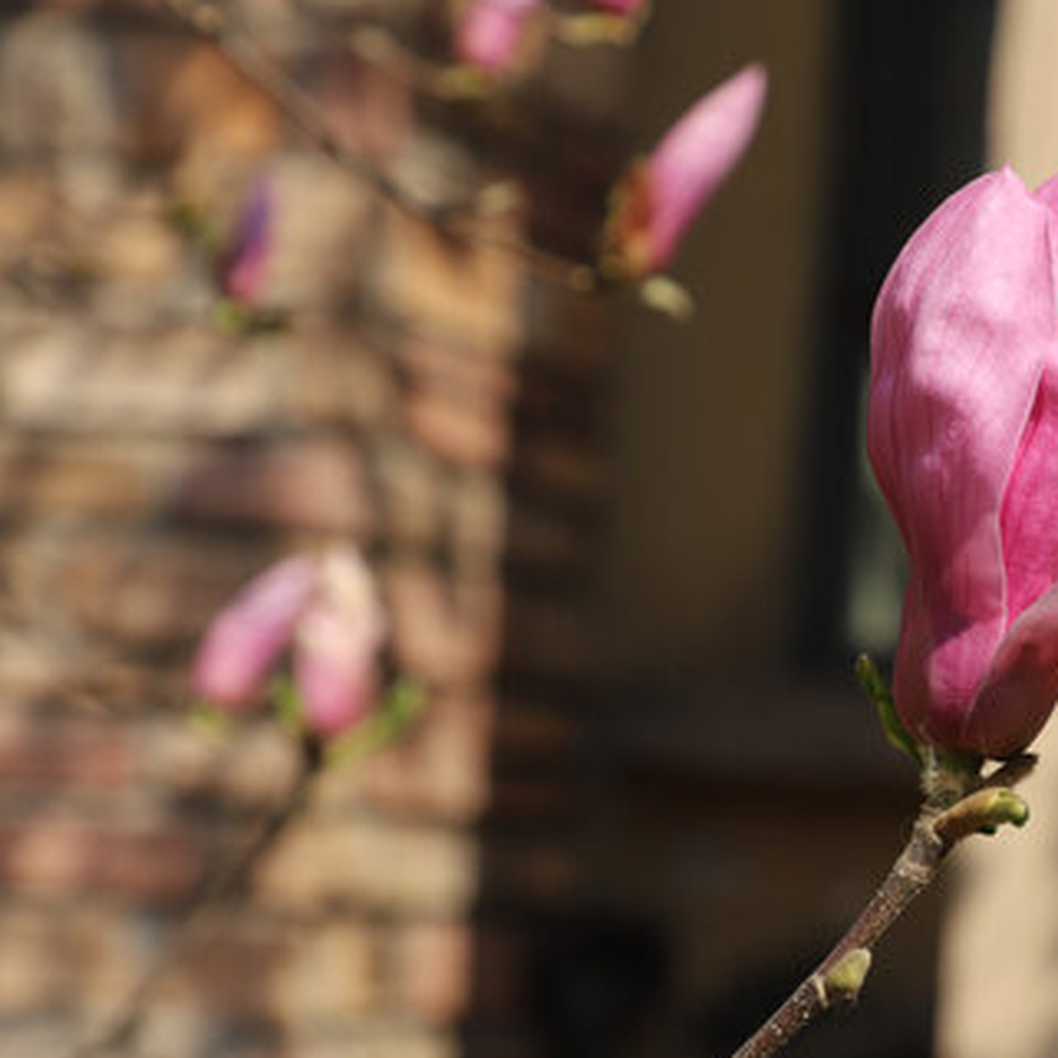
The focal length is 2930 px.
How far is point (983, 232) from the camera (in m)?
0.412
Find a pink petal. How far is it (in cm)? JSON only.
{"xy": [954, 423], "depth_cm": 42.0}
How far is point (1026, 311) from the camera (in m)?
0.413
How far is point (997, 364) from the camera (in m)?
0.415
